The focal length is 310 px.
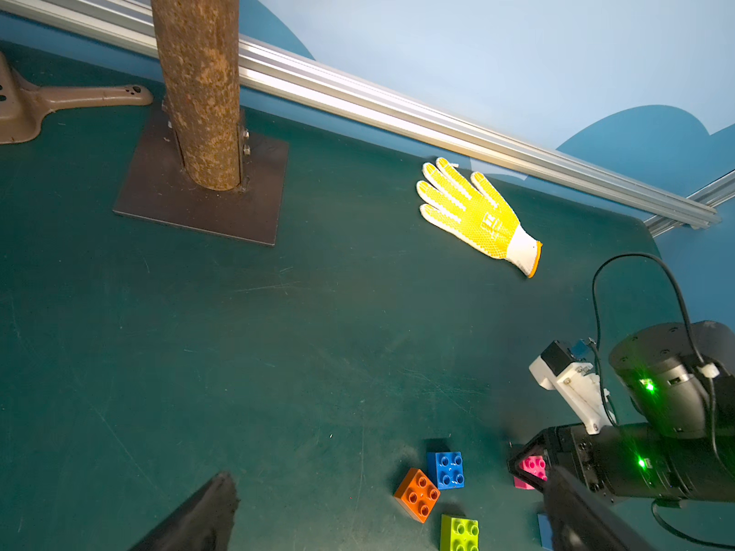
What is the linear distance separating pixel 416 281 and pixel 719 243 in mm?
646

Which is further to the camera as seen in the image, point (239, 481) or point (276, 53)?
point (276, 53)

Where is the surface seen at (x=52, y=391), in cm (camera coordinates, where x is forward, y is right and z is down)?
(24.8, -23.7, 8.2)

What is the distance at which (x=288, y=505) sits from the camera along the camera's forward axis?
0.26 meters

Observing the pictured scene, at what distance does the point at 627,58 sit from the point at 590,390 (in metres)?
0.40

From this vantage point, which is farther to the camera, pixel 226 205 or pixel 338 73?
pixel 338 73

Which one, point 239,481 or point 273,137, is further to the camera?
point 273,137

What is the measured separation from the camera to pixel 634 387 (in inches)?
8.24

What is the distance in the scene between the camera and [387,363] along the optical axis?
1.103 ft

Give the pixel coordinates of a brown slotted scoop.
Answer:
(2, 100)

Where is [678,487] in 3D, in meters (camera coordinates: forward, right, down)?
(0.198, 0.225, 0.143)

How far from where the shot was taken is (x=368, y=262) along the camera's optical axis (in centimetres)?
37.7

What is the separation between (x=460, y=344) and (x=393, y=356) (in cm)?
9.3

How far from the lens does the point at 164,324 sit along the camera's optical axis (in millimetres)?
288

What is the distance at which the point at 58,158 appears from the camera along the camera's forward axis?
0.32m

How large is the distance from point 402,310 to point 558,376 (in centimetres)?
17.6

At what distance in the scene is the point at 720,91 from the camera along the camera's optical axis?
0.42 m

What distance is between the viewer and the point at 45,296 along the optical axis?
0.27m
